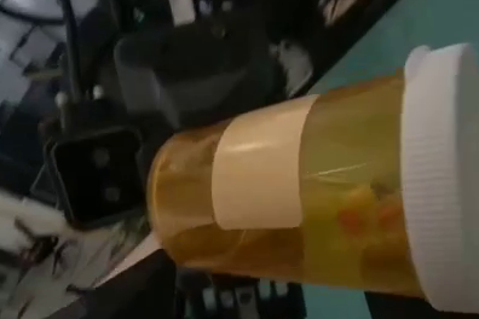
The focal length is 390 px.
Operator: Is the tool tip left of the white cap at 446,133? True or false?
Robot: true
